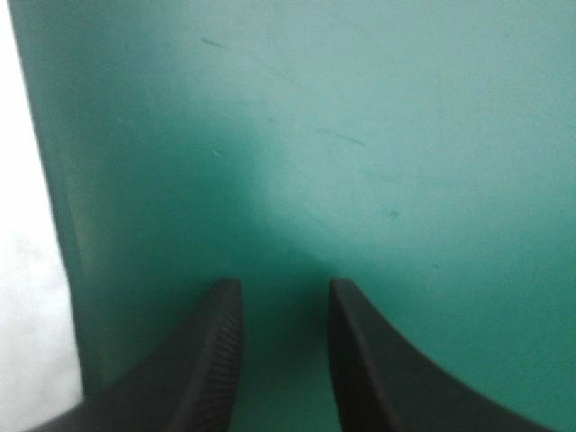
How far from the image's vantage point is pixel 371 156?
0.125 m

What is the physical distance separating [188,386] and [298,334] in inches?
2.44

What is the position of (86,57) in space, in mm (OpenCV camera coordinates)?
(-49, -34, 111)

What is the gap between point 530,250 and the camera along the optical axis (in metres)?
0.136

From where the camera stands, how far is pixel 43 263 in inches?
4.52

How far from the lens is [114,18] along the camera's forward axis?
11.0 centimetres

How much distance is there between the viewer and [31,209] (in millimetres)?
113

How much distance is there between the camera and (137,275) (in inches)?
4.68

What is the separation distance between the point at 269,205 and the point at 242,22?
4.8 centimetres

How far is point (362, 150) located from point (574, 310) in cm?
8.6

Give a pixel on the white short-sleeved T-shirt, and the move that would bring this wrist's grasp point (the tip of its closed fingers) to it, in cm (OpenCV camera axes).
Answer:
(27, 271), offset (-6.7, -1.2, -0.6)

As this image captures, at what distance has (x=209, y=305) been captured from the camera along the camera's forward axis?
0.099 meters

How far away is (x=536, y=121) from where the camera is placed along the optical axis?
0.131 metres

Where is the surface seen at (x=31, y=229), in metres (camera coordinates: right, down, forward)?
(-0.064, 0.009, 0.113)

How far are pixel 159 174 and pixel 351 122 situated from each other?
5.3cm
